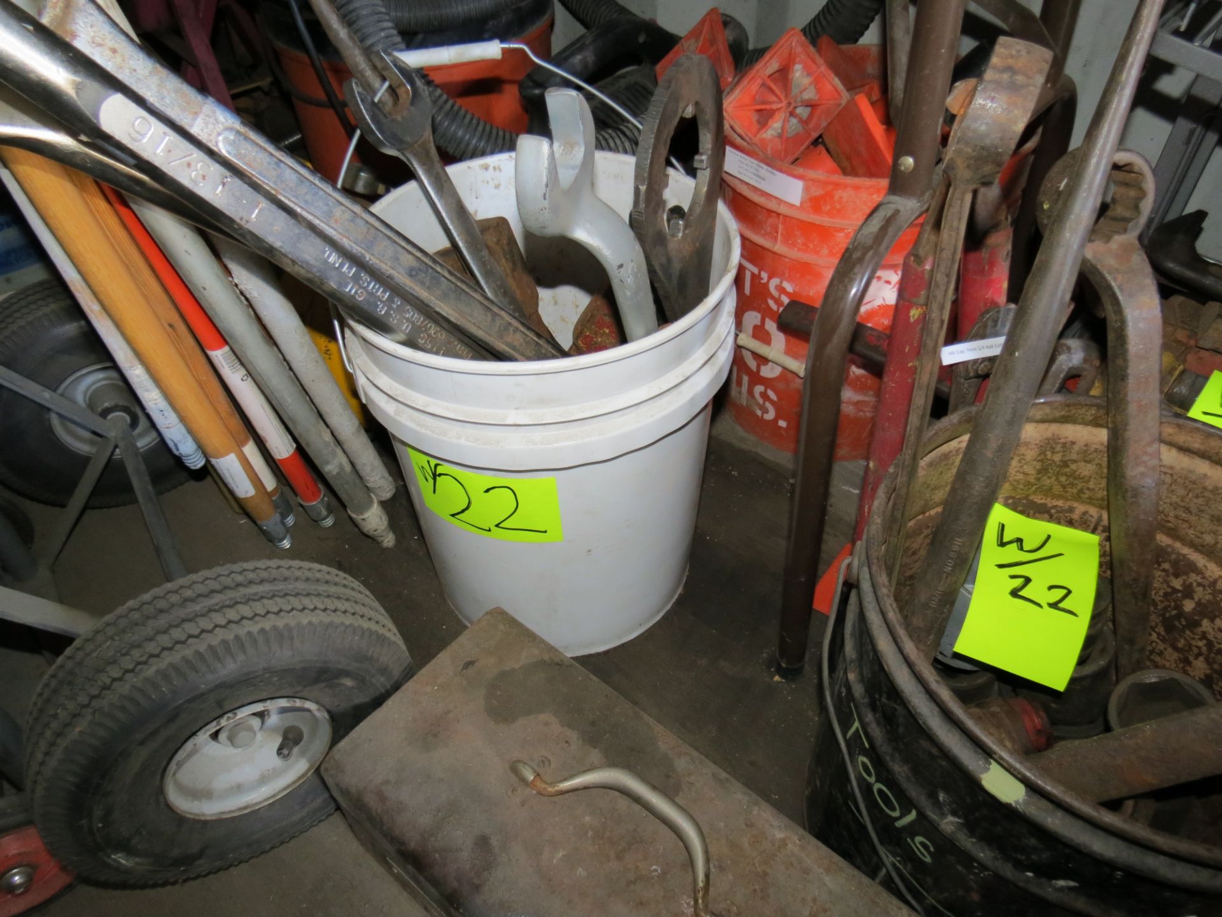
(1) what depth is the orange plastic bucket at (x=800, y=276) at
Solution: In this image, the depth of the orange plastic bucket at (x=800, y=276) is roughly 36.2 in.
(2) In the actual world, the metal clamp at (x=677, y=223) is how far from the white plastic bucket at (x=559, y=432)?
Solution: Measured in 3D, the distance from the metal clamp at (x=677, y=223) to the white plastic bucket at (x=559, y=432) is 7.8 in.
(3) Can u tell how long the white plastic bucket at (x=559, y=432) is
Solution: The overall length of the white plastic bucket at (x=559, y=432) works out to 15.8 in.
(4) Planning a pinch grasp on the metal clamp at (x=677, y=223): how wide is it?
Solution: The metal clamp at (x=677, y=223) is roughly 2.6 in across.
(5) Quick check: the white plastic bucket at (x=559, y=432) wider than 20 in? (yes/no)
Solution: No
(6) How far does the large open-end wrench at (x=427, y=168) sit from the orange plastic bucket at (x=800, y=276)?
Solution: From the orange plastic bucket at (x=800, y=276) to the large open-end wrench at (x=427, y=168) it is 15.5 in.
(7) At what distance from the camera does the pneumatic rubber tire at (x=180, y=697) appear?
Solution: The image puts the pneumatic rubber tire at (x=180, y=697) at a depth of 25.8 in.
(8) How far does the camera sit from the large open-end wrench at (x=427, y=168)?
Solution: The large open-end wrench at (x=427, y=168) is at a depth of 27.9 in.
